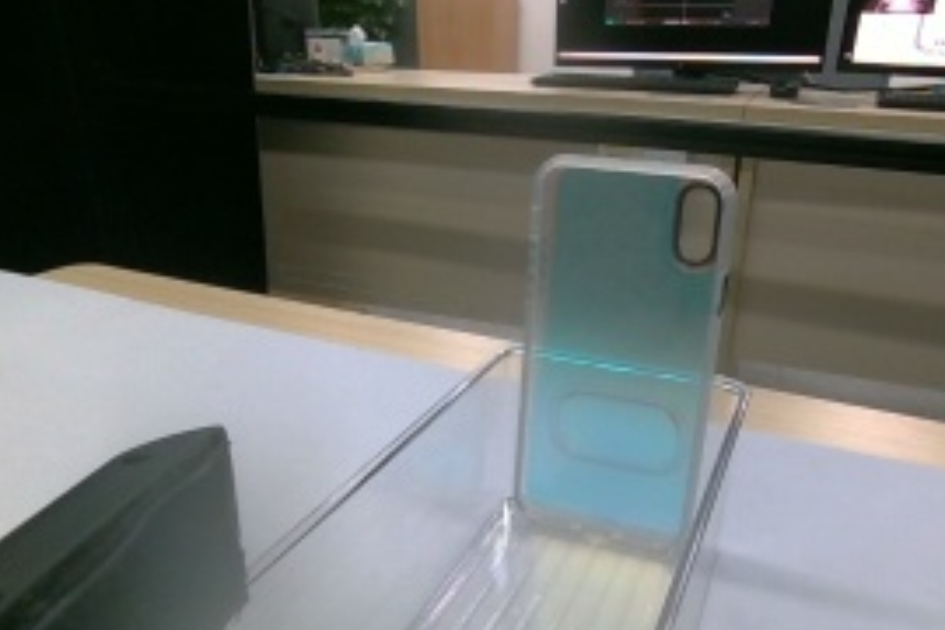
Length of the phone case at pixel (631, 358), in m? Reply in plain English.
Physically, the phone case at pixel (631, 358) is about 0.148 meters in length.

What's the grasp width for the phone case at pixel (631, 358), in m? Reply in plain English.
The phone case at pixel (631, 358) is roughly 0.073 meters across.

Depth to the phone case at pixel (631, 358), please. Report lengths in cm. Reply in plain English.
The phone case at pixel (631, 358) appears at a camera distance of 29.1 centimeters.

